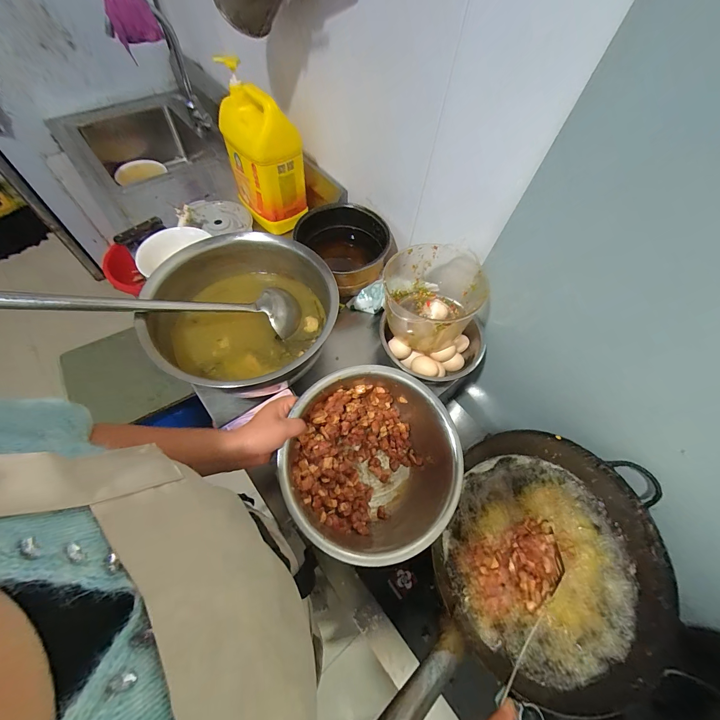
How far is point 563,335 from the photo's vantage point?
2.118ft

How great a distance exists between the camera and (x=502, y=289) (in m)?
0.605

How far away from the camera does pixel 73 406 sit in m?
0.341

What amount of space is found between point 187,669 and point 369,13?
34.64 inches

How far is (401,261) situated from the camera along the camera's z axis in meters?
0.583

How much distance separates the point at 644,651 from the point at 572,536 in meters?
0.146

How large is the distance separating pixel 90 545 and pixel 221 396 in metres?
0.421

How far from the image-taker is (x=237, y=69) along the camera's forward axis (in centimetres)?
70.3

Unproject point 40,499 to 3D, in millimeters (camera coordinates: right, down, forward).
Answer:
(-177, 77, 176)

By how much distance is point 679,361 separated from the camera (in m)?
0.576

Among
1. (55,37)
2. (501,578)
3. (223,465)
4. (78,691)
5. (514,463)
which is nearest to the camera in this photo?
(78,691)

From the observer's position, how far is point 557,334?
647mm

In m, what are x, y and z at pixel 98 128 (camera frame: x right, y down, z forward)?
(-0.861, -0.763, 1.042)

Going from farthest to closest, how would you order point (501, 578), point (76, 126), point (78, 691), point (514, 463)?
point (76, 126) > point (514, 463) > point (501, 578) > point (78, 691)

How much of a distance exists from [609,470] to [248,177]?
0.965m

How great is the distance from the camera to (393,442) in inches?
22.48

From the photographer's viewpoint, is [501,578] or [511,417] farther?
[511,417]

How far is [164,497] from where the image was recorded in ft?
0.752

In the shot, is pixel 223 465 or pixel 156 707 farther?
pixel 223 465

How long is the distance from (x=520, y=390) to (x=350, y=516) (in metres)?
0.466

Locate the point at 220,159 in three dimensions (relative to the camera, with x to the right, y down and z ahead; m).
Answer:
(-0.446, -0.642, 1.015)

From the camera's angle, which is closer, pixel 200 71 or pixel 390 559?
pixel 390 559

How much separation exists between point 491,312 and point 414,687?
580mm
